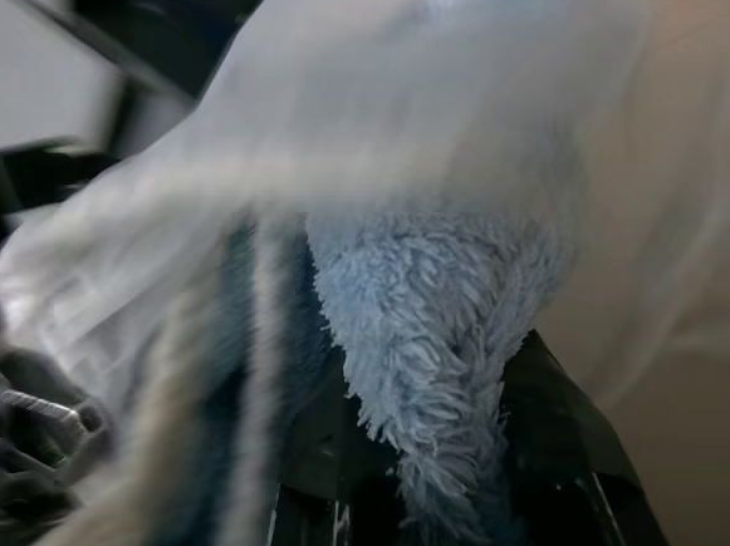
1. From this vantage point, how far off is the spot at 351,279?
6.6 centimeters
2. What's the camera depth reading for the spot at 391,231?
6.3 centimeters
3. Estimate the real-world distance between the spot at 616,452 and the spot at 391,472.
2.8 centimeters
